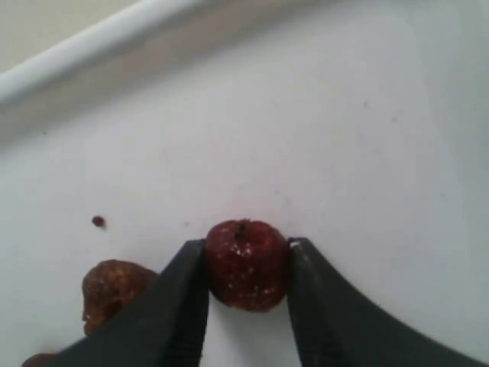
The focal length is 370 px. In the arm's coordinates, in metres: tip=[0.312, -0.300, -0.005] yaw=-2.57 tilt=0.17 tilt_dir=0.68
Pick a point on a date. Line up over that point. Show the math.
Date: pixel (244, 269)
Spot straight below the gripper: (248, 266)
Error right in the image ≈ 0.001 m
Error up in the image ≈ 0.009 m
Image right, in the arm's axes = (cos(yaw), sin(yaw)) = (cos(-2.57), sin(-2.57)) = (-0.841, -0.541)
Image up, in the arm's axes = (-sin(yaw), cos(yaw)) = (0.541, -0.841)
Move = error right × image right + error up × image up = 0.001 × (-0.841, -0.541) + 0.009 × (0.541, -0.841) = (0.004, -0.008) m
Target = tip + move = (0.312, -0.300) + (0.004, -0.008) = (0.316, -0.308) m
Distance to move = √(0.004² + (-0.008)²) = 0.009 m
Lined up to begin with (within 0.02 m)? 0.009 < 0.02, so yes
